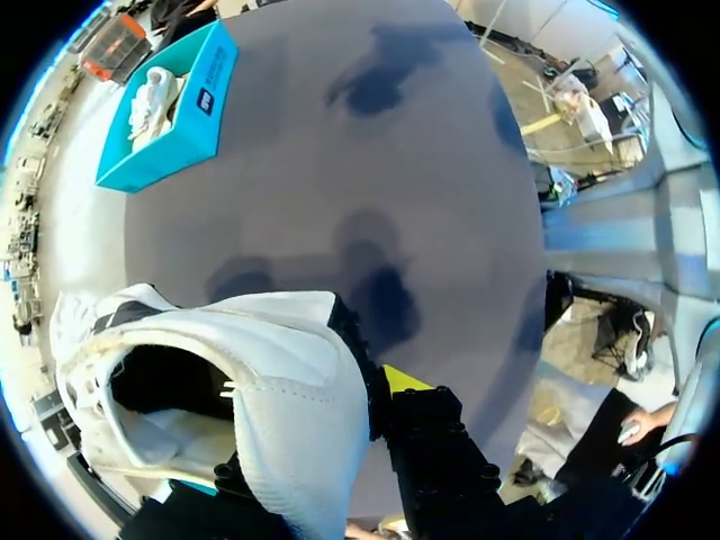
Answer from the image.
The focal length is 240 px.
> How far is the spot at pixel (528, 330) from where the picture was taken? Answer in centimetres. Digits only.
38.8
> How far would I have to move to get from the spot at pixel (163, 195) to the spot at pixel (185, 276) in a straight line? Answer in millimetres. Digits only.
202
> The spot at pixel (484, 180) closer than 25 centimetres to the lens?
No.
